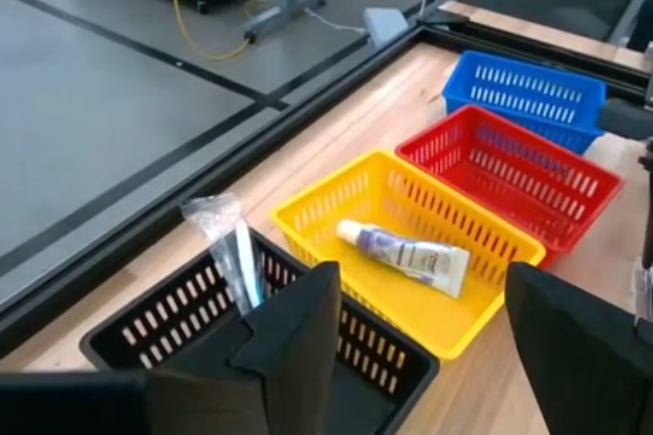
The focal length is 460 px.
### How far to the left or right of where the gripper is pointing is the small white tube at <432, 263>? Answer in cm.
right by 2.3 centimeters

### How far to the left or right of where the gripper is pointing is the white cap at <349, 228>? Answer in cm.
left by 3.7 centimeters

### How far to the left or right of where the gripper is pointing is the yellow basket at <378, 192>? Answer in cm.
left by 1.6 centimeters

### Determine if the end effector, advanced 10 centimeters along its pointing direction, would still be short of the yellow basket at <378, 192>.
yes

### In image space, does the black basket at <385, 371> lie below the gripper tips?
yes

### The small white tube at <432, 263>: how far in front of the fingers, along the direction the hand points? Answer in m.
0.196 meters

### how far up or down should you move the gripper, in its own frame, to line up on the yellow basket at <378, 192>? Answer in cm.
down by 6.3 centimeters

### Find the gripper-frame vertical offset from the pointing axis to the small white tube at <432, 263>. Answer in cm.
down by 9.4 centimeters

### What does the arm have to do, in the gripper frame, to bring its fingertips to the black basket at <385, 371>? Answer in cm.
left by 1.0 centimeters / down by 12.4 centimeters / forward by 11.9 centimeters

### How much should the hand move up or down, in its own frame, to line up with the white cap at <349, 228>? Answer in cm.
down by 8.0 centimeters

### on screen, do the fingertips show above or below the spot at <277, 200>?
below

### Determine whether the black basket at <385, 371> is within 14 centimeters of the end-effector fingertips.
no

